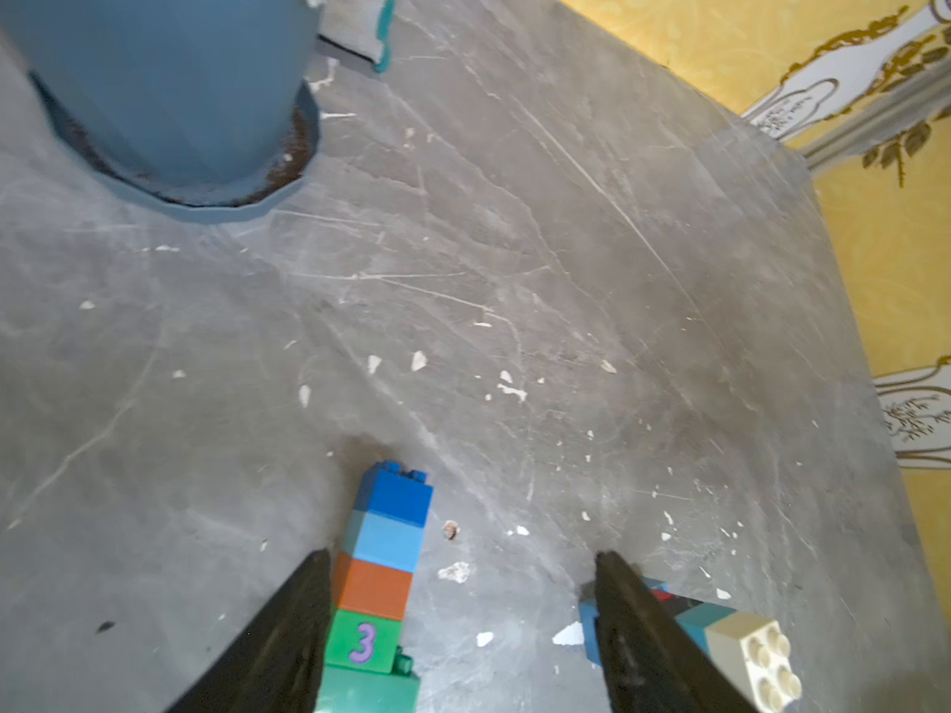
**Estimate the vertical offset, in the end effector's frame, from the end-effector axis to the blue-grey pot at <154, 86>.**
up 10.0 centimeters

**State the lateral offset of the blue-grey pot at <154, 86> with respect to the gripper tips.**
left 11.3 centimeters

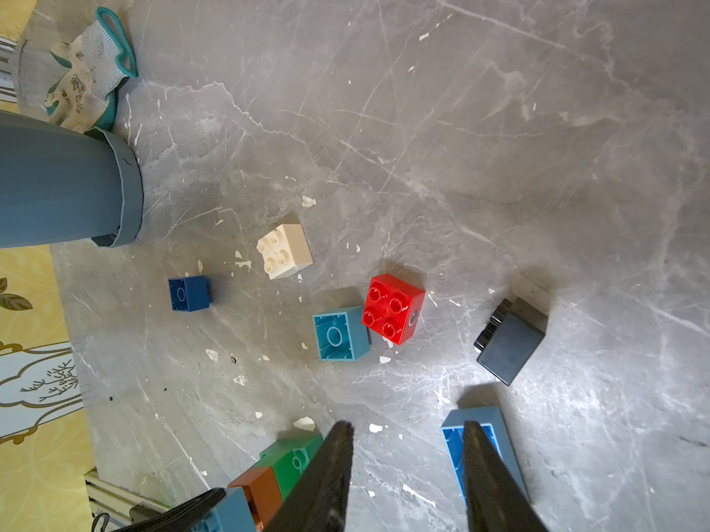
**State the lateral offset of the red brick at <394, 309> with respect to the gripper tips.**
left 0.5 centimeters

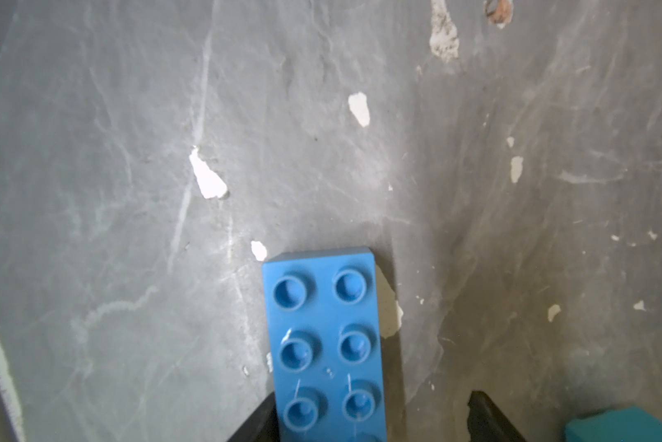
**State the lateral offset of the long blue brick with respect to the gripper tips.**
left 1.5 centimeters

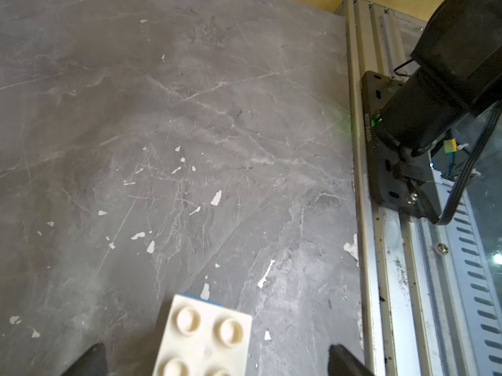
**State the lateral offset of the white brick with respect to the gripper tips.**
left 0.3 centimeters

